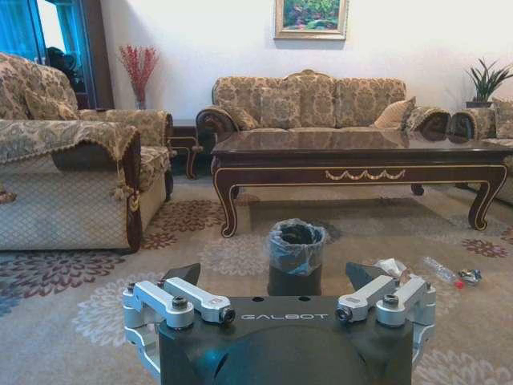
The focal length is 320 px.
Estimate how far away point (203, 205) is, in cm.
233.8
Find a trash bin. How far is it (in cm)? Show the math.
Pixel: (289, 274)
Edge pixels: (269, 257), (321, 257)
Span in the image = 321 - 269 = 52 px
Physical span ≈ 19.9 cm
Depth = focal length × physical span / span in the image = 320 × 19.9 / 52 = 122.5 cm
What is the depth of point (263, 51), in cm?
345.3
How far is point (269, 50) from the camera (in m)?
3.454
